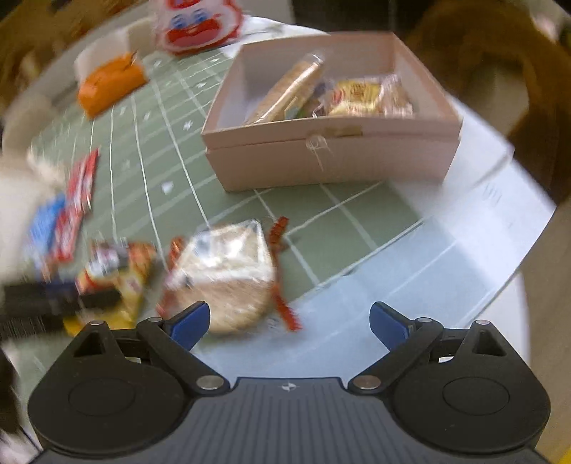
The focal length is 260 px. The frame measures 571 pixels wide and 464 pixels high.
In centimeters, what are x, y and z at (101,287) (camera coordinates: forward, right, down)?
(17.7, -15.1, 3.8)

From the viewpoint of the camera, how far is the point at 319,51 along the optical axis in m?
0.271

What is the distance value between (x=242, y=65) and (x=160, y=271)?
25.4cm

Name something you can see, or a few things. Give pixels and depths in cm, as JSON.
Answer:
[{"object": "panda bag", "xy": [118, 275], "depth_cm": 18.8}, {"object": "red packets", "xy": [77, 207], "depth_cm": 26.7}]

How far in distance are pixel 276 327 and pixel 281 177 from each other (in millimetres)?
118

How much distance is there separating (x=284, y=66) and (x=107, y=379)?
1.162ft

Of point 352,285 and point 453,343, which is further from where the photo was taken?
point 352,285

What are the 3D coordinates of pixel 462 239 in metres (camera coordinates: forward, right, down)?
(0.175, 0.136, -0.001)

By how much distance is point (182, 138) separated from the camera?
292 mm

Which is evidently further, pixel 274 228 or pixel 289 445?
pixel 274 228

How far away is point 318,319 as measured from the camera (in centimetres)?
17.0

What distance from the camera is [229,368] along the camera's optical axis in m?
0.163

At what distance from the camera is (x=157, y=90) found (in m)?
0.393

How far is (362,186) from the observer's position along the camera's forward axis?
0.212m

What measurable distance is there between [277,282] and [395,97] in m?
0.202

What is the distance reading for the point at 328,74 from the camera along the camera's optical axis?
29.9 centimetres

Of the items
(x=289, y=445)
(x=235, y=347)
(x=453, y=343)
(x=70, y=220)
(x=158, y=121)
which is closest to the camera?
(x=289, y=445)

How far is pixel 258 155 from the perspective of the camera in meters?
0.194
